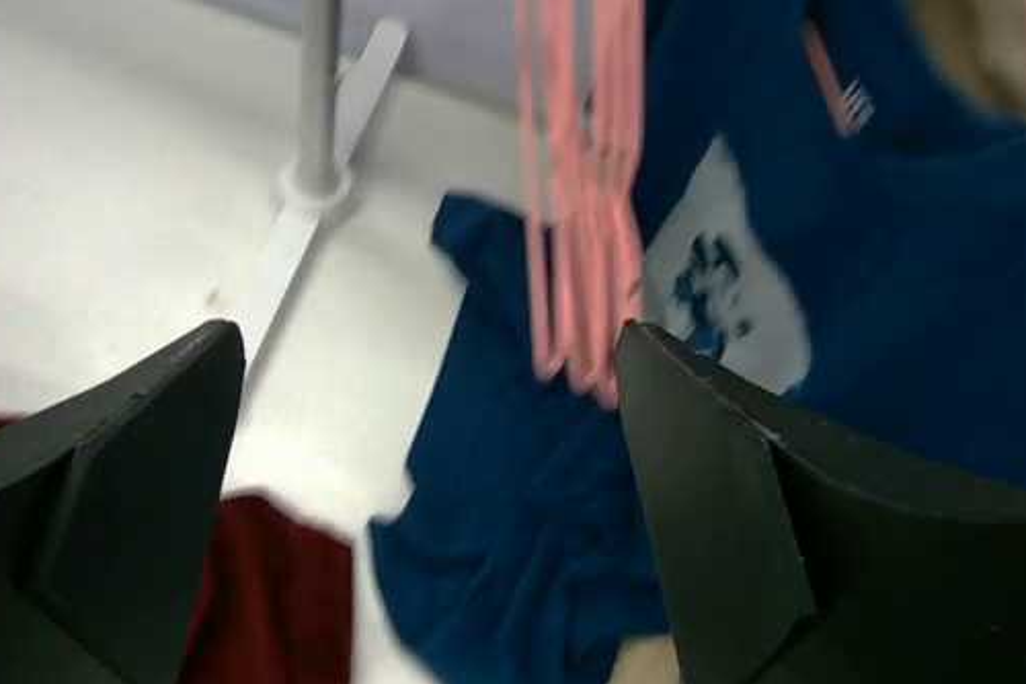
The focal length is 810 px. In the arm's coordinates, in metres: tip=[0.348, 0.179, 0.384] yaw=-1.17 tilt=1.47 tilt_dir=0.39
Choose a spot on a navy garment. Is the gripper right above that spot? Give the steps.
Navy garment: pixel (887, 274)
Spot straight below the gripper: (377, 643)
Offset right in the image: about 0.206 m
Offset up in the image: about 0.108 m
Image right, in the arm's axes = (cos(yaw), sin(yaw)) = (cos(-1.17), sin(-1.17)) = (0.390, -0.921)
Image up, in the arm's axes = (-sin(yaw), cos(yaw)) = (0.921, 0.390)
Move = offset right * image right + offset up * image up = 0.206 * (0.390, -0.921) + 0.108 * (0.921, 0.390) = (0.180, -0.148) m
New position = tip + move = (0.348, 0.179) + (0.180, -0.148) = (0.528, 0.031) m
Length of the move = sqrt(0.180^2 + (-0.148)^2) = 0.233 m
Lined up (within 0.02 m)? 0.233 >= 0.02, so no
